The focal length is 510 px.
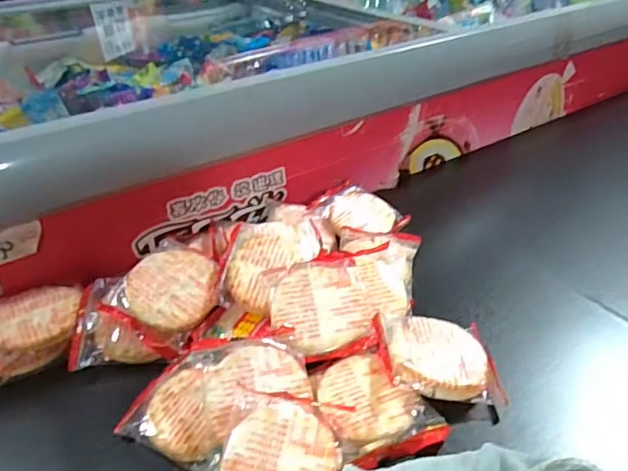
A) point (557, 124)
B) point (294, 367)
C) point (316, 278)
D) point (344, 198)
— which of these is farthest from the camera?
point (557, 124)

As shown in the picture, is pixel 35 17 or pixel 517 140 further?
pixel 35 17

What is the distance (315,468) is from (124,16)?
1.864 meters

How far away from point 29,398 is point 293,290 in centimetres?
24.2

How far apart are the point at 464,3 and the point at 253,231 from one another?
0.851 meters

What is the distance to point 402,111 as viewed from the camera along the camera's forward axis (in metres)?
0.661

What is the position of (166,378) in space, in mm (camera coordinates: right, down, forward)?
(-121, 118, 426)

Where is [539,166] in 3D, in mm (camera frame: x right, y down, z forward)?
(400, -123, 871)

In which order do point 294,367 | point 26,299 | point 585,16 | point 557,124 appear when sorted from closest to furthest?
point 294,367, point 26,299, point 585,16, point 557,124

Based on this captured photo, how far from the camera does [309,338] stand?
42.5cm

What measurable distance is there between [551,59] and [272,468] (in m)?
0.712

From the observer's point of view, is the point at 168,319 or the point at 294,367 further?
the point at 168,319

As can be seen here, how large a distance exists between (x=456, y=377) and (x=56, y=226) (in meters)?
0.427

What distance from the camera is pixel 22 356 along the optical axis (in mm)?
449

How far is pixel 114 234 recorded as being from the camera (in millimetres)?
594

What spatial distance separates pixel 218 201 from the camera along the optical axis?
576 mm

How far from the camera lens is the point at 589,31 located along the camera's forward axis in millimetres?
786

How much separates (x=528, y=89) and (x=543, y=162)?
0.166 meters

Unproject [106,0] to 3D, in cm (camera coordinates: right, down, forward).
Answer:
(-69.9, -79.5, 175.2)

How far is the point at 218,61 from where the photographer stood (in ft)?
3.141

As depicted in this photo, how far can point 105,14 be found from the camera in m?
1.773

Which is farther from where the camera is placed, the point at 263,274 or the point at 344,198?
the point at 344,198

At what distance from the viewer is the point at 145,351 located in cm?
45.3
